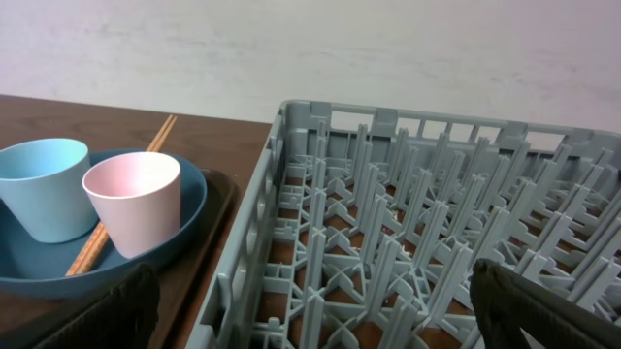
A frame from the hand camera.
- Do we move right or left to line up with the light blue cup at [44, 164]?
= left
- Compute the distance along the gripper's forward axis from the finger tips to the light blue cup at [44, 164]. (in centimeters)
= 21.2
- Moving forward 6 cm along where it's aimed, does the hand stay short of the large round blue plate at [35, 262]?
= Yes.
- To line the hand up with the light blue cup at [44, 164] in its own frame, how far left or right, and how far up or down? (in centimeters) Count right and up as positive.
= (-26.4, -5.0)
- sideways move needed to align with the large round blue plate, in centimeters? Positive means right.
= -25.0
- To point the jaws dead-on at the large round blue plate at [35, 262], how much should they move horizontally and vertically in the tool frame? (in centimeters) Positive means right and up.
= (-25.0, -12.2)
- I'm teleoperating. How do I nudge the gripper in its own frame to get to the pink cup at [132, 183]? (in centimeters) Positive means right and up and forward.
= (-17.2, -6.5, 20.1)
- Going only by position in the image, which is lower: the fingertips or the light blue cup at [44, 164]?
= The fingertips.
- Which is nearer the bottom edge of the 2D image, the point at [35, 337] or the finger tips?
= The point at [35, 337].
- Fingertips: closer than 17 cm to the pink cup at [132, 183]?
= No.
